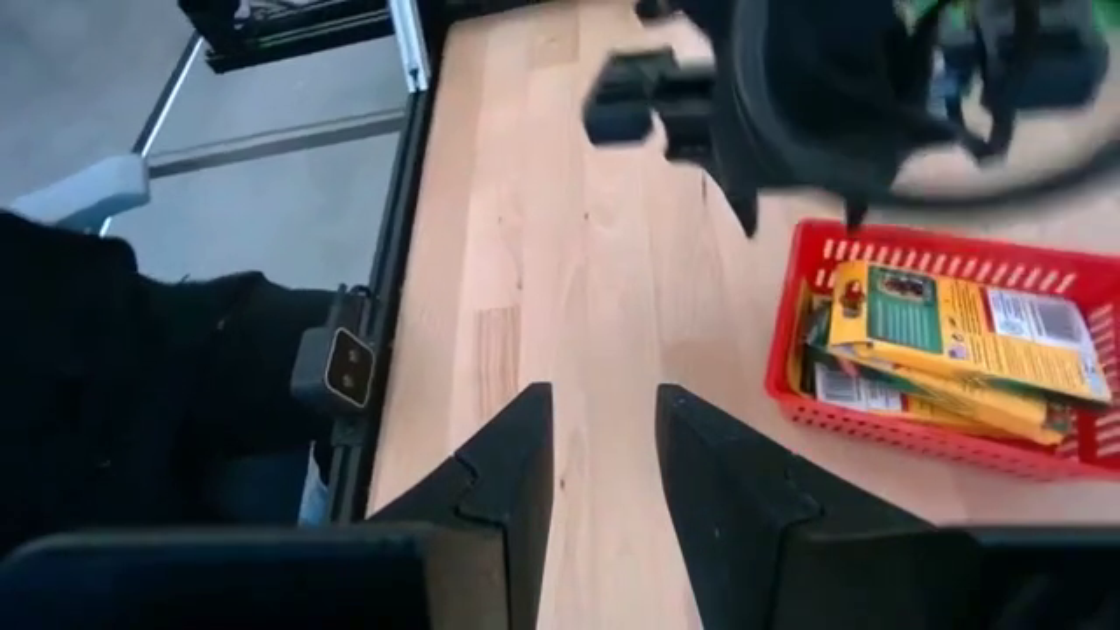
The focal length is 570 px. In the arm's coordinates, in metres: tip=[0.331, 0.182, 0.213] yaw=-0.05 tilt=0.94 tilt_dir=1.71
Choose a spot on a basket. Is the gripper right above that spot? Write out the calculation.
Basket: at (797, 350)
Spot straight below the gripper: (683, 571)
Gap right in the image ~ 0.079 m
Gap up in the image ~ 0.117 m
Image right, in the arm's axes = (cos(yaw), sin(yaw)) = (cos(-0.05), sin(-0.05)) = (0.999, -0.050)
Image up, in the arm's axes = (-sin(yaw), cos(yaw)) = (0.050, 0.999)
Move = gap right * image right + gap up * image up = 0.079 * (0.999, -0.050) + 0.117 * (0.050, 0.999) = (0.085, 0.113) m
Goal = tip + move = (0.331, 0.182) + (0.085, 0.113) = (0.416, 0.295) m
Length of the move = sqrt(0.085**2 + 0.113**2) = 0.141 m
Lined up (within 0.02 m)? 0.141 >= 0.02, so no
